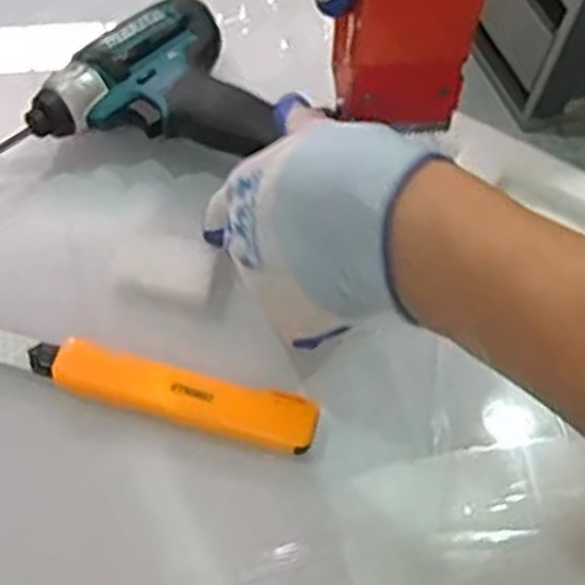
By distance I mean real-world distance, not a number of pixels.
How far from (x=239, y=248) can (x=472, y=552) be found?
0.613 feet

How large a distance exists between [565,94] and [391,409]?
3.529ft

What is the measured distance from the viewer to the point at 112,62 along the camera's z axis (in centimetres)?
52.7

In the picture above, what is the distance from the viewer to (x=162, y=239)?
0.500 m

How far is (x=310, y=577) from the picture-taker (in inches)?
15.68

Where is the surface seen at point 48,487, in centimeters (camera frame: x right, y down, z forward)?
(-12.8, 10.2, 42.9)

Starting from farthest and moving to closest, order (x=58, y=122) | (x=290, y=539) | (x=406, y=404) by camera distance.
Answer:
1. (x=58, y=122)
2. (x=406, y=404)
3. (x=290, y=539)

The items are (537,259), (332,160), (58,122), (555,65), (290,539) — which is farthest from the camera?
(555,65)

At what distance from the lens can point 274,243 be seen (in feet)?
1.229

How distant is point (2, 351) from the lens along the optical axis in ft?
1.478

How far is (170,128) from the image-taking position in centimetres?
52.0

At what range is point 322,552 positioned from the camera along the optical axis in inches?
15.93

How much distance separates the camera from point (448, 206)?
0.317 metres

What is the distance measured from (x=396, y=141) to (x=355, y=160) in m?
0.018

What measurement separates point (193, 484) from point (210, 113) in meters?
0.231

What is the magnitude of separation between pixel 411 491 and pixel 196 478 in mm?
111

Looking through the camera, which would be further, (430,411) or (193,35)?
(193,35)

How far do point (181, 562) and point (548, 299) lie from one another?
0.747 feet

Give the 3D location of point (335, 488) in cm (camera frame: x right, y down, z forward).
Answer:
(2.2, 10.0, 42.6)

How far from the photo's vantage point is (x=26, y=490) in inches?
16.81

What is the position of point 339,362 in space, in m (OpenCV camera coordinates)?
(0.026, 0.040, 0.471)

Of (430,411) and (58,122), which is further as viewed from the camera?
(58,122)

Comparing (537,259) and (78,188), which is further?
(78,188)
